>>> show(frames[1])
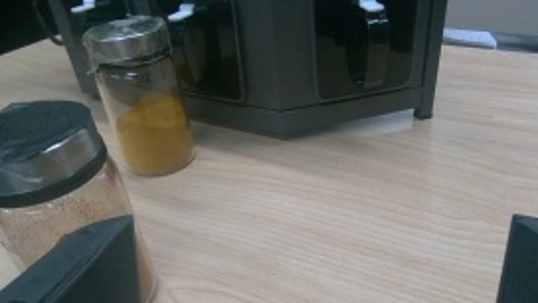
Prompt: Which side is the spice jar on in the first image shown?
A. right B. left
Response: B

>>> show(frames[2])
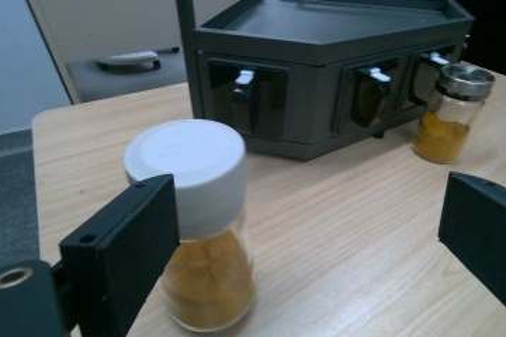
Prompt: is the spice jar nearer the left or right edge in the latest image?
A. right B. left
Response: A

